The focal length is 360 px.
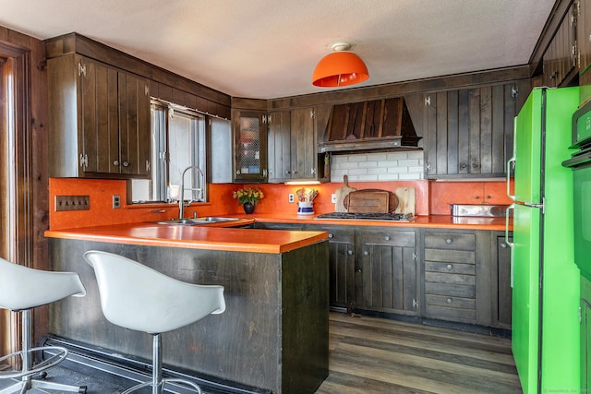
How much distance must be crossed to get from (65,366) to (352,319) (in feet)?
7.32

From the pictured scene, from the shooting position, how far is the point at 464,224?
2951 mm

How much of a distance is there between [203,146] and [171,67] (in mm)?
1050

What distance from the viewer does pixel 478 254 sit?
292cm

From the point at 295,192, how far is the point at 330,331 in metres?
1.86

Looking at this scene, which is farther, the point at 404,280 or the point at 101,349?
the point at 404,280

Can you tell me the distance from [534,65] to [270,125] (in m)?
2.55

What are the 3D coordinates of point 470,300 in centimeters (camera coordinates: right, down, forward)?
(144, 85, 296)

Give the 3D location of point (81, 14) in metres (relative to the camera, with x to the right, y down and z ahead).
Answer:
(-1.30, -1.11, 2.19)

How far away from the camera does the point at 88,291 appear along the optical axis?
7.91 ft

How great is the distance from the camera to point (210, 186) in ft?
13.4

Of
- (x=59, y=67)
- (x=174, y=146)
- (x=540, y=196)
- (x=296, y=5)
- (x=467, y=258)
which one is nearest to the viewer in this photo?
(x=540, y=196)

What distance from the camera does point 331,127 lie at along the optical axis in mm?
3779

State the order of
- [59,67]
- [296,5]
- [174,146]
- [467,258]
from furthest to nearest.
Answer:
[174,146]
[467,258]
[59,67]
[296,5]

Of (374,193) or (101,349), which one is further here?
(374,193)

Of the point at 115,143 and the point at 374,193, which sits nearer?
the point at 115,143

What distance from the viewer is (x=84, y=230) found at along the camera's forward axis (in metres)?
2.54

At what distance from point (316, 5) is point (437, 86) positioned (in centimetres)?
181

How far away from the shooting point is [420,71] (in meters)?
3.24

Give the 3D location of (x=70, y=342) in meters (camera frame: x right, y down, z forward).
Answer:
(-1.54, 1.00, 2.46)

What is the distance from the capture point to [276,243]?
1801 millimetres

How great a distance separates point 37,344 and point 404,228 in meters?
2.93

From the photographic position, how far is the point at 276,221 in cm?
367
